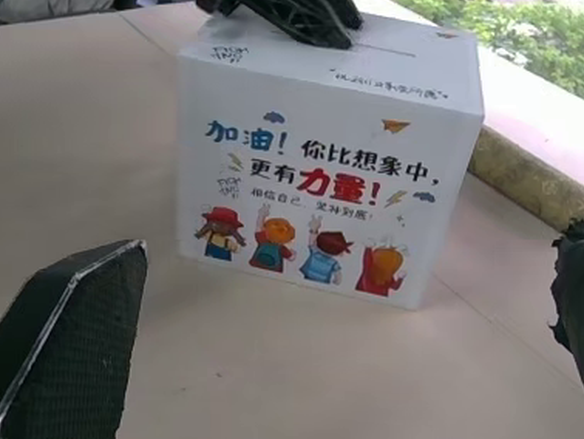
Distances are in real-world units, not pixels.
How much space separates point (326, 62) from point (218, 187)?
3.81 inches

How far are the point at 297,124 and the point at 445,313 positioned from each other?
159 mm

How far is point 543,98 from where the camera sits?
2.113 ft

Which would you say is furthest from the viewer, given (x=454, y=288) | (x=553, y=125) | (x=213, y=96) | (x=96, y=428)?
(x=553, y=125)

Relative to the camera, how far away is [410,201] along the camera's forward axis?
34.3 centimetres

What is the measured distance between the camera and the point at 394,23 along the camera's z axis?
392 millimetres

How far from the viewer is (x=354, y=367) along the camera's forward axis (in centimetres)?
34.6

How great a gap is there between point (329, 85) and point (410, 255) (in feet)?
0.371

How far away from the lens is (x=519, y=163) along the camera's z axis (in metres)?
0.472

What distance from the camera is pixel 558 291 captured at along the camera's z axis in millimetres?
100

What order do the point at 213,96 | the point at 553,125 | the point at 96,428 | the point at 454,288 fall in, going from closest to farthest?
1. the point at 96,428
2. the point at 213,96
3. the point at 454,288
4. the point at 553,125

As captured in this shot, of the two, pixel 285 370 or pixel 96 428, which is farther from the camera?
pixel 285 370

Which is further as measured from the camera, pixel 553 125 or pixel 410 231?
pixel 553 125

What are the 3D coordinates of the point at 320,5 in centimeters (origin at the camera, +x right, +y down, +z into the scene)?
(1.6, -12.5, 35.0)

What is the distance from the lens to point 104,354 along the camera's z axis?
0.274 ft

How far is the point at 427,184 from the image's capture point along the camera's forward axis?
335 millimetres

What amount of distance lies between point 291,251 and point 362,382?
89mm

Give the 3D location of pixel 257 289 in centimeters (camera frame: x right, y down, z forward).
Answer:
(-2.2, 4.4, 38.1)

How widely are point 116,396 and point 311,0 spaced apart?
0.305 metres

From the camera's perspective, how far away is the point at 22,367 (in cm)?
6.4

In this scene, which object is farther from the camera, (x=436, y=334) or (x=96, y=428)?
(x=436, y=334)

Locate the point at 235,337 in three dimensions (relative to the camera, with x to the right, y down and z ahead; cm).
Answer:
(-3.3, 6.8, 35.0)
